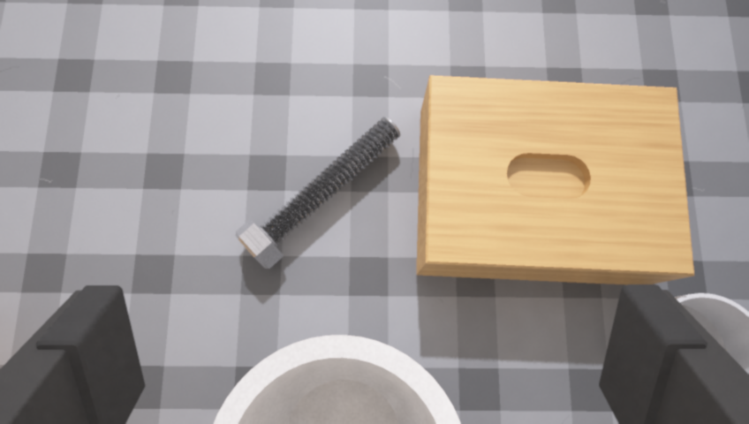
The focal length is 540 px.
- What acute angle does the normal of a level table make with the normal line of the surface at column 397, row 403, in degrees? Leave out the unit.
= 71
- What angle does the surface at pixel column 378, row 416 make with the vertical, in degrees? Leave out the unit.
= 90
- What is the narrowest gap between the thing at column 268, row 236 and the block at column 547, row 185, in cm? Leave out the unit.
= 0.6
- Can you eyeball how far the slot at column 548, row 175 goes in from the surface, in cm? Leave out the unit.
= 0.4
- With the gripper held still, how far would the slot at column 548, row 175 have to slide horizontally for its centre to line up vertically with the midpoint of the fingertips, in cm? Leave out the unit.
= 6.1
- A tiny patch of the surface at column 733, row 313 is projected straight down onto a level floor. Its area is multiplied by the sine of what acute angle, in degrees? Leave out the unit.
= 1
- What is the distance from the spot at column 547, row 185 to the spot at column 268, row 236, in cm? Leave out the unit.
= 7.6
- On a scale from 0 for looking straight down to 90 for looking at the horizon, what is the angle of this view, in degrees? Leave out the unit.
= 14
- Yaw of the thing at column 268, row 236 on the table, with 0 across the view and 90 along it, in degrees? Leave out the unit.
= 43
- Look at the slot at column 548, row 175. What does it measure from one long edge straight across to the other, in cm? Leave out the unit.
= 1.2
